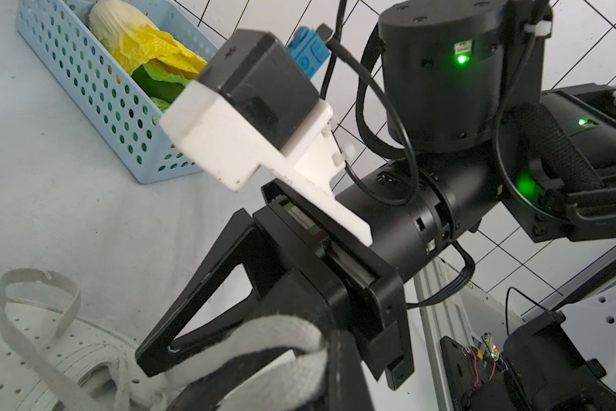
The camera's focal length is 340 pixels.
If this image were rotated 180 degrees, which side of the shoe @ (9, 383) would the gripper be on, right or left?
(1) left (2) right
(1) left
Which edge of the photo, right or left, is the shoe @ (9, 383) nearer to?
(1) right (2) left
(2) left
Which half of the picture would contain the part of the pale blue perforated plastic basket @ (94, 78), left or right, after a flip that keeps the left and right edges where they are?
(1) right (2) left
(2) left
